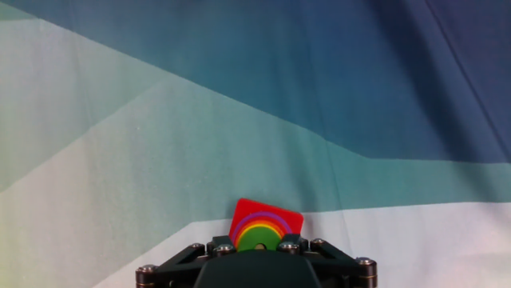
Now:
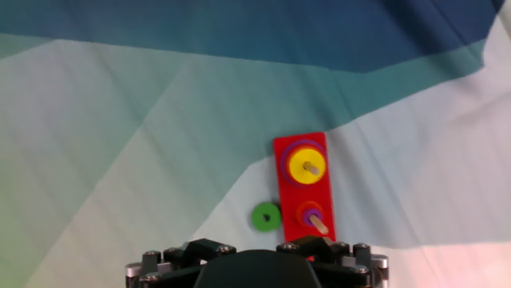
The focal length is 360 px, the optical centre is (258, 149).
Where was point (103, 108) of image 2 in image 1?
[55, 102]
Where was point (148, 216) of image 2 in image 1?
[53, 242]
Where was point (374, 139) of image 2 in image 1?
[358, 244]
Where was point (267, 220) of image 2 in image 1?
out of view
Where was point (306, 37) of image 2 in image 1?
[306, 93]
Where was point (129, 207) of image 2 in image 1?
[37, 223]
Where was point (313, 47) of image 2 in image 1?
[311, 107]
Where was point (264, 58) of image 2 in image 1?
[250, 103]
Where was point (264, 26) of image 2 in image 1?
[262, 67]
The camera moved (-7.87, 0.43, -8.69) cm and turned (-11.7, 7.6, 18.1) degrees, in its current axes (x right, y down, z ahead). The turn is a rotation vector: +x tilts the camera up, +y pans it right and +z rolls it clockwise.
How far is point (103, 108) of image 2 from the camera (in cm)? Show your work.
Same point in image 1: (55, 102)
Lens distortion: small
Corrected for the turn = (55, 102) rotated by (11.7, -7.6, -18.1) degrees = (-38, 101)
Parallax in x = -38 - 103 = -141 px
Pixels from centre = -38 - 258 = -296 px
Depth = (focal length × move right - pixels from centre × move ahead) / parallax = (360 × (-7.87) - (-296) × (-8.69)) / (-141) = (-2833.2 - 2572.24) / (-141) = -5405.44 / (-141) = 38.3 cm
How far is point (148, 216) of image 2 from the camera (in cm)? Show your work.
Same point in image 1: (53, 242)
Lens distortion: small
Corrected for the turn = (53, 242) rotated by (11.7, -7.6, -18.1) degrees = (28, 240)
Parallax in x = 28 - 148 = -120 px
Pixels from centre = 28 - 258 = -230 px
Depth = (focal length × move right - pixels from centre × move ahead) / parallax = (360 × (-7.87) - (-230) × (-8.69)) / (-120) = (-2833.2 - 1998.7) / (-120) = -4831.9 / (-120) = 40.3 cm
